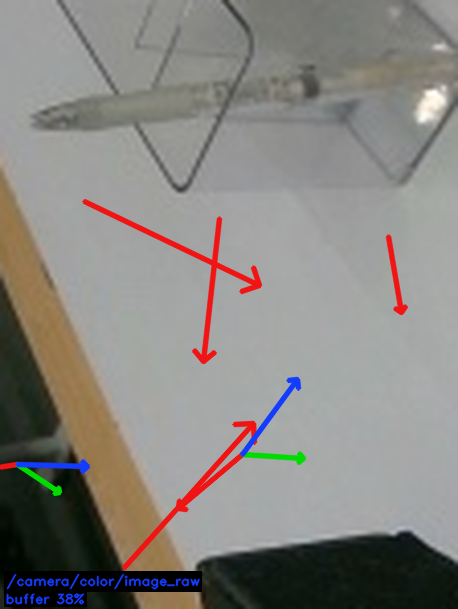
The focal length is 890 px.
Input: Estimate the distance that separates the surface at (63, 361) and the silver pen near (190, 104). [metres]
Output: About 0.376 m.
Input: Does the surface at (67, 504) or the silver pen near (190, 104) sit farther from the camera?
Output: The surface at (67, 504).
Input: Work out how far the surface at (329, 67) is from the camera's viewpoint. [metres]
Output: About 0.269 m.
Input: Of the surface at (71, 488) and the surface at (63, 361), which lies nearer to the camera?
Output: The surface at (63, 361).
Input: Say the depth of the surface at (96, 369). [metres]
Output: About 0.565 m.
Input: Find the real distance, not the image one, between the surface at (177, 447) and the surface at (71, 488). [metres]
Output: About 1.743 m.
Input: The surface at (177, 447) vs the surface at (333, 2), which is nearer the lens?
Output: The surface at (333, 2).
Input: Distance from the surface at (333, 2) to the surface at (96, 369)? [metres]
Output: About 0.329 m.
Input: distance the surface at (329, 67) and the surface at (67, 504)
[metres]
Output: About 2.044 m.
